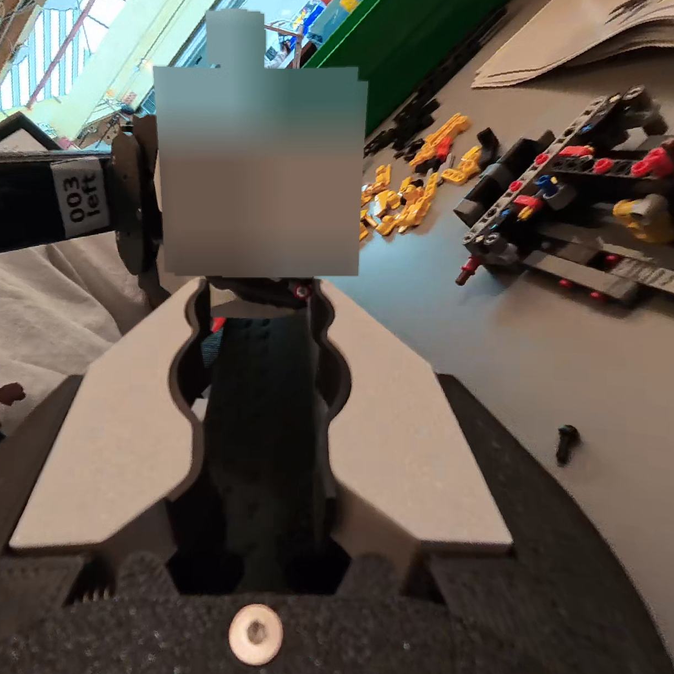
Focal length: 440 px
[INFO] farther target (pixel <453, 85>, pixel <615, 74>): pixel <453, 85>
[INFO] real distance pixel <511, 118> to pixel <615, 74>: 66 mm
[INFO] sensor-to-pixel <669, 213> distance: 177 mm
